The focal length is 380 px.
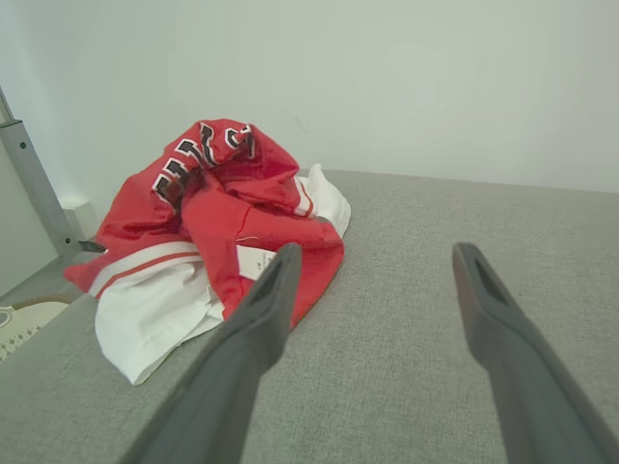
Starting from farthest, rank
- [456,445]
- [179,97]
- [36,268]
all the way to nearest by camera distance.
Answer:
[36,268] → [179,97] → [456,445]

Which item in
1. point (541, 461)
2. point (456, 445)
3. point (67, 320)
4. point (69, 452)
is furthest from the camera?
point (67, 320)

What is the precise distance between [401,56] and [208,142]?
0.404 meters

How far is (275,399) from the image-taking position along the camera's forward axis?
21.8 centimetres

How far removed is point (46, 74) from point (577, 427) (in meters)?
1.047

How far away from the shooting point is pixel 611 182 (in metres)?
0.529

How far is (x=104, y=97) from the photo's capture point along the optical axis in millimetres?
815

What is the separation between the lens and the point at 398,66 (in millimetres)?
585

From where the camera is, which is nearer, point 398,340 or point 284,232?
point 398,340

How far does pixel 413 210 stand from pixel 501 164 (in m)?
0.312

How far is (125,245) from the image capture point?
27.6 centimetres

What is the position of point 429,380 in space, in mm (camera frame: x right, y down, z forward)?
(72, 89, 209)

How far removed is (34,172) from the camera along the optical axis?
2.734ft

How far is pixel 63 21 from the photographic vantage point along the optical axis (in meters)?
0.771

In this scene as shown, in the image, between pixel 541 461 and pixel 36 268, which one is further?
pixel 36 268

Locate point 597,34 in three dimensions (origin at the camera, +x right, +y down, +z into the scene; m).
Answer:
(0.409, -0.287, 0.460)

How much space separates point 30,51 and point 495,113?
92.7 cm

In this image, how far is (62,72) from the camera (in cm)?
82.6

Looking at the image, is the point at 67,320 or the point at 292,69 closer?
the point at 67,320

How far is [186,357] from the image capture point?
256 mm

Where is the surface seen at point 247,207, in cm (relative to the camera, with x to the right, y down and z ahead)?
(-4.4, -1.8, 28.0)

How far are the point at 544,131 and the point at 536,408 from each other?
0.619 m

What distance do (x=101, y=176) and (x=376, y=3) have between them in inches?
27.87
